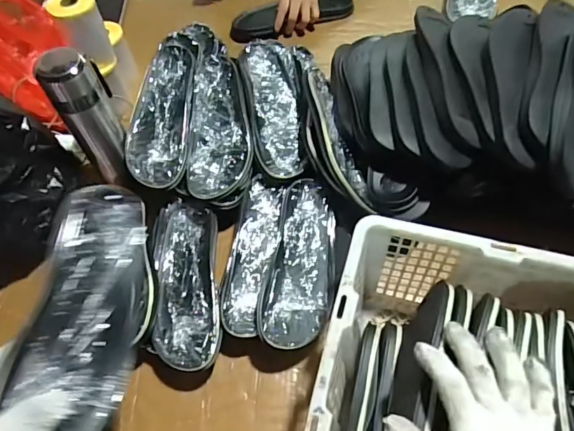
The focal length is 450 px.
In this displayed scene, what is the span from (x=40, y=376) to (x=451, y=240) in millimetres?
409

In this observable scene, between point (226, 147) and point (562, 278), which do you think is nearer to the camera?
point (562, 278)

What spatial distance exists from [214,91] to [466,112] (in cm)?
36.4

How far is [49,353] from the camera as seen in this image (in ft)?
1.197

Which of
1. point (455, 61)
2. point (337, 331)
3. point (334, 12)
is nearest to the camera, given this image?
point (337, 331)

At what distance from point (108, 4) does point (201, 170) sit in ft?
1.945

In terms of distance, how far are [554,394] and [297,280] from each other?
0.302 m

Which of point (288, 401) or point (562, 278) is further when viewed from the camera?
point (288, 401)

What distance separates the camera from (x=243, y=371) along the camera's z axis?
0.590 metres

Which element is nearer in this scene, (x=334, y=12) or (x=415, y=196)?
(x=415, y=196)

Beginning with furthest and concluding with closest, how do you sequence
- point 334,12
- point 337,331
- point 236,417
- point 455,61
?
1. point 334,12
2. point 455,61
3. point 236,417
4. point 337,331

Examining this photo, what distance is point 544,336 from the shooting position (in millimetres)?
435

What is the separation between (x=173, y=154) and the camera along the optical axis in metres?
0.671

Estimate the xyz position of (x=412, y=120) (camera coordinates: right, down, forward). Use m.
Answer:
(0.168, -0.127, 0.609)

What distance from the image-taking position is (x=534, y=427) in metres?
0.362

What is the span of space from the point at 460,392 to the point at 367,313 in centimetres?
25.6

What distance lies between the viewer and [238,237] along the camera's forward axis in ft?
2.042

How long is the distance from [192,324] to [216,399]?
99 millimetres

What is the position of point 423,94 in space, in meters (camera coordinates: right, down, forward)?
(0.184, -0.163, 0.613)

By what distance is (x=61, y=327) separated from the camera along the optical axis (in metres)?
0.373

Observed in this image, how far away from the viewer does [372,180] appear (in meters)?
0.645

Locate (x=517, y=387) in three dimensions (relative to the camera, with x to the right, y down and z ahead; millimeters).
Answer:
(192, 143, 378)

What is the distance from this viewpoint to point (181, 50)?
718mm
